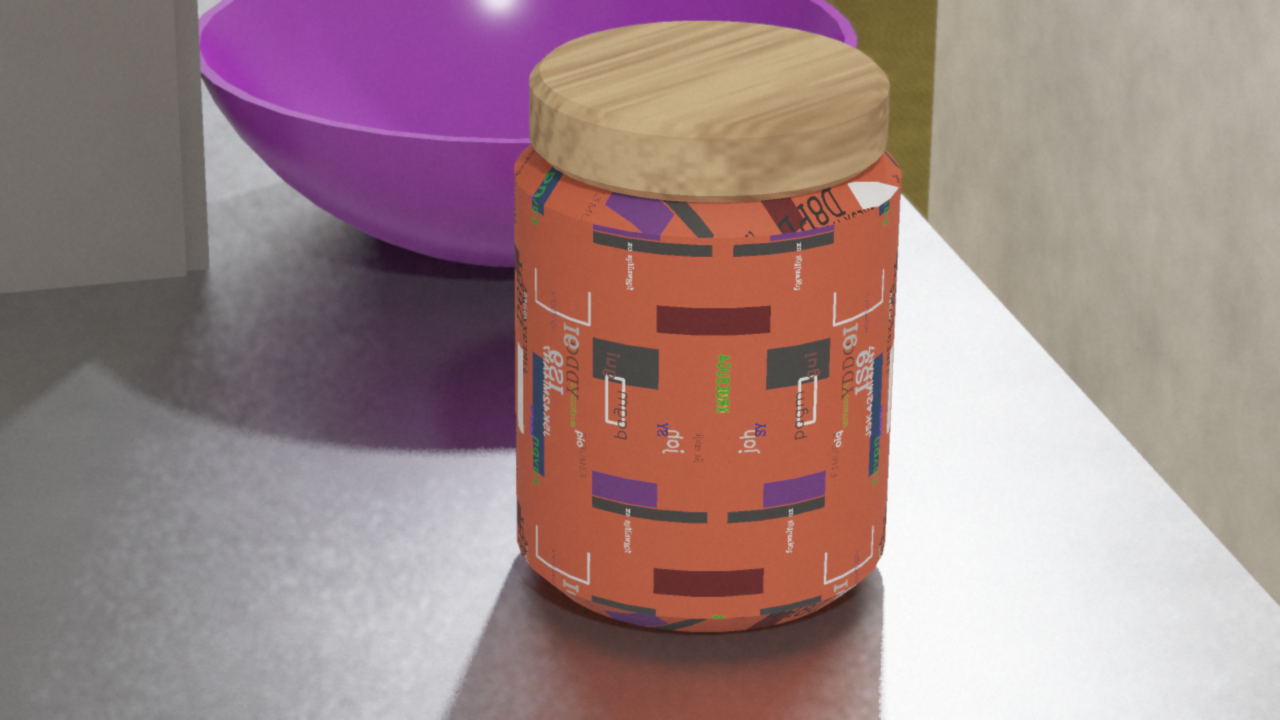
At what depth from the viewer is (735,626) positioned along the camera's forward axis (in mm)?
623

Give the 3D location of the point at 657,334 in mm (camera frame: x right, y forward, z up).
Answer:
(3, 595, 5)

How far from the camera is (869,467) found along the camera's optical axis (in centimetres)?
62.4

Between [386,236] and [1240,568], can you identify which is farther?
[386,236]

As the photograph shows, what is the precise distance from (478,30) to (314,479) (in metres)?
0.237

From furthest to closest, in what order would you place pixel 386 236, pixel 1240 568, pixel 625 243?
pixel 386 236
pixel 1240 568
pixel 625 243

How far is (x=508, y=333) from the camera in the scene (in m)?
0.764

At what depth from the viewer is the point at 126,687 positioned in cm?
60.2

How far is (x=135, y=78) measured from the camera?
0.774 metres

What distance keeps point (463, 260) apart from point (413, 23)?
0.113m

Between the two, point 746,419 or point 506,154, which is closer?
point 746,419

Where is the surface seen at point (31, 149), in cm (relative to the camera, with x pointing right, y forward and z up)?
(-14.6, 77.3, 5.0)

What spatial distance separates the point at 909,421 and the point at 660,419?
130 mm

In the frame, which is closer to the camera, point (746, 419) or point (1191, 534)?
point (746, 419)

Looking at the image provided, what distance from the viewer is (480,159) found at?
747 mm

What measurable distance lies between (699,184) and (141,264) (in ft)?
0.805

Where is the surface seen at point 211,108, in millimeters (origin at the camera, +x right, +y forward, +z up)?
(-122, 917, 71)

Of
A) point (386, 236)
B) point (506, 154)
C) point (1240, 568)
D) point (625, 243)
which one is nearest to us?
point (625, 243)

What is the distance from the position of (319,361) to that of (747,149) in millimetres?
192

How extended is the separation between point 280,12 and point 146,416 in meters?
0.180

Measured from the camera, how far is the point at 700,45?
62.8cm

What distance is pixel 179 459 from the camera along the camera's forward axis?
696 mm

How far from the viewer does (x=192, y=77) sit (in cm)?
78.1
